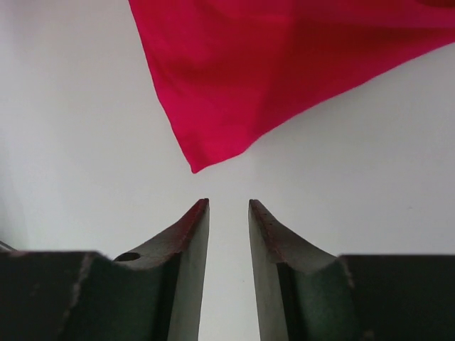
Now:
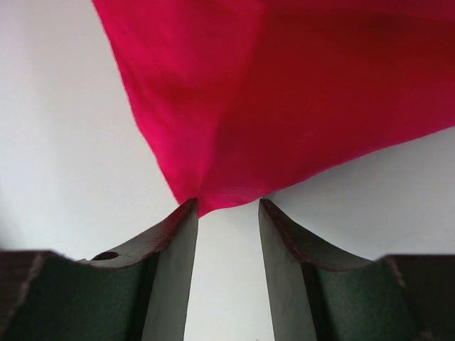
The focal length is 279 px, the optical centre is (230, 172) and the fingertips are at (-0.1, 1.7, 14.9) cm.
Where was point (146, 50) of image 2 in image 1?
[165, 45]
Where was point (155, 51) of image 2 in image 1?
[173, 45]
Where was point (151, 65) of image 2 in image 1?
[169, 55]
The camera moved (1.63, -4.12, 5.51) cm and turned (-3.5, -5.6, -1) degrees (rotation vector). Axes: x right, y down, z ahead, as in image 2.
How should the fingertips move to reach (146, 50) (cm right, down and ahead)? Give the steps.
In image 1: (165, 45)
Lens distortion: small
Without the rotation = (165, 45) rotated by (3.5, 5.6, 1) degrees = (194, 25)
Parallax in x = 194 - 146 = 48 px
Pixels from centre = 194 - 230 = -36 px
Depth = (focal length × move right - pixels from centre × move ahead) / parallax = (279 × 1.63 - (-36) × 5.51) / 48 = (454.77 - (-198.36)) / 48 = 653.13 / 48 = 13.6 cm
Right of the camera = (x - centre x) × depth / focal length = (146 - 230) × 13.6 / 279 = -4.1 cm
Down from the camera = (y - centre y) × depth / focal length = (50 - 172) × 13.6 / 279 = -5.9 cm
From the fingertips = (right, down, depth) - fingertips = (-4.1, -5.9, 13.6) - (-0.1, 1.7, 14.9) = (-4.0, -7.6, -1.3) cm
Between the fingers? no
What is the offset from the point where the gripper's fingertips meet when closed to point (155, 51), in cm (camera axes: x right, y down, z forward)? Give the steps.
In image 1: (173, 45)
Lens distortion: small
Without the rotation = (173, 45) rotated by (3.5, 5.6, 1) degrees = (202, 25)
Parallax in x = 202 - 155 = 47 px
Pixels from centre = 202 - 230 = -28 px
Depth = (focal length × move right - pixels from centre × move ahead) / parallax = (279 × 1.63 - (-28) × 5.51) / 47 = (454.77 - (-154.28)) / 47 = 609.05 / 47 = 13.0 cm
Right of the camera = (x - centre x) × depth / focal length = (155 - 230) × 13.0 / 279 = -3.5 cm
Down from the camera = (y - centre y) × depth / focal length = (51 - 172) × 13.0 / 279 = -5.6 cm
From the fingertips = (right, down, depth) - fingertips = (-3.5, -5.6, 13.0) - (-0.1, 1.7, 14.9) = (-3.4, -7.3, -1.9) cm
Between the fingers? no
